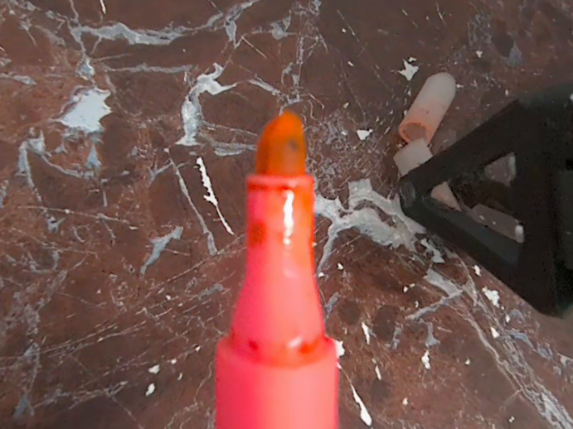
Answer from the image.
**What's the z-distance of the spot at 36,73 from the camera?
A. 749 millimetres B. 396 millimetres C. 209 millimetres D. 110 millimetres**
C. 209 millimetres

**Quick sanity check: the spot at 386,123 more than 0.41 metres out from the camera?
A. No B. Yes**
A. No

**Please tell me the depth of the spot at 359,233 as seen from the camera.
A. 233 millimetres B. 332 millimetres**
A. 233 millimetres

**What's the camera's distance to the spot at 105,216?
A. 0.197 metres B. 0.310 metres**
A. 0.197 metres

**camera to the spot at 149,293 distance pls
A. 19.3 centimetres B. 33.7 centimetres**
A. 19.3 centimetres

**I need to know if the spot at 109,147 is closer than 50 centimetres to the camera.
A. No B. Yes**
B. Yes

